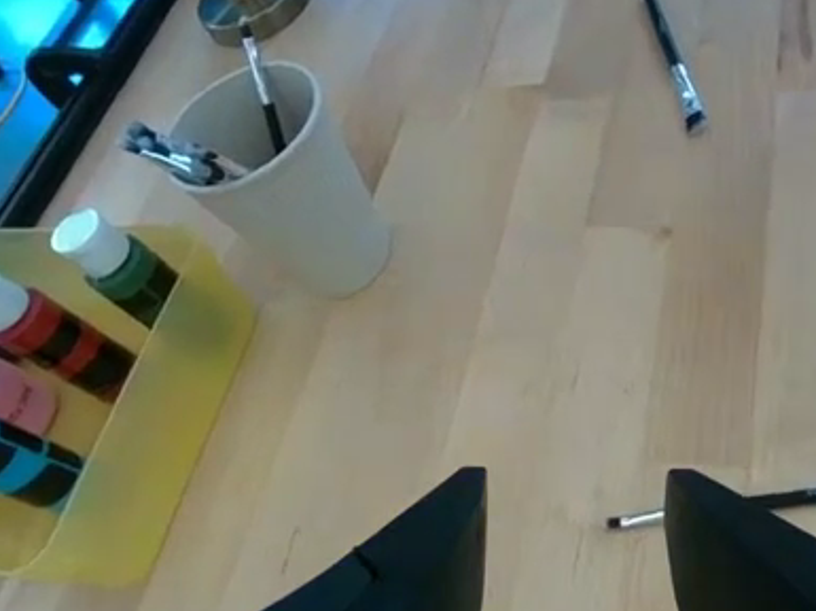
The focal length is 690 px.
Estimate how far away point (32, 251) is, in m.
0.403
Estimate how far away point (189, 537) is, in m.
0.351
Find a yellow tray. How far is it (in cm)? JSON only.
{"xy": [92, 542], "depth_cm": 30.8}
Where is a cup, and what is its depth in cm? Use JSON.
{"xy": [295, 208], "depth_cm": 32.6}
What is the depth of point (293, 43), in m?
0.540
